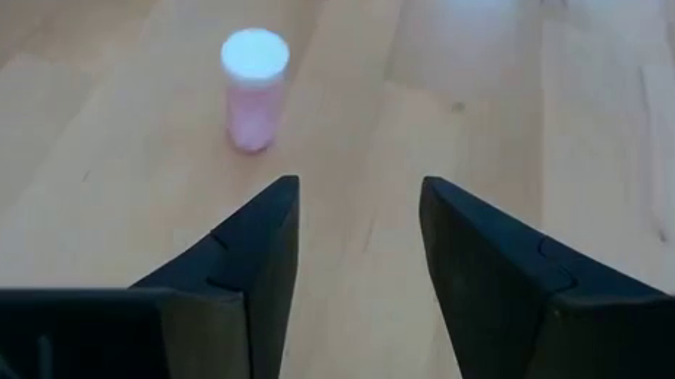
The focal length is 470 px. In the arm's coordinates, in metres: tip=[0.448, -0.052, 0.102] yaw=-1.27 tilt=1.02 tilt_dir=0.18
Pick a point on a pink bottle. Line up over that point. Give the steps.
Pink bottle: at (252, 54)
Spot straight below the gripper: (295, 325)
Offset right in the picture: about -0.029 m
Offset up in the picture: about 0.083 m
Picture right, in the arm's axes = (cos(yaw), sin(yaw)) = (cos(-1.27), sin(-1.27)) = (0.296, -0.955)
Picture up, in the arm's axes = (-sin(yaw), cos(yaw)) = (0.955, 0.296)
Move = offset right * picture right + offset up * picture up = -0.029 * (0.296, -0.955) + 0.083 * (0.955, 0.296) = (0.071, 0.052) m
Goal = tip + move = (0.448, -0.052) + (0.071, 0.052) = (0.519, 0.000) m
Length of the move = sqrt(0.071^2 + 0.052^2) = 0.088 m
Lined up to begin with (within 0.02 m)? 0.088 >= 0.02, so no
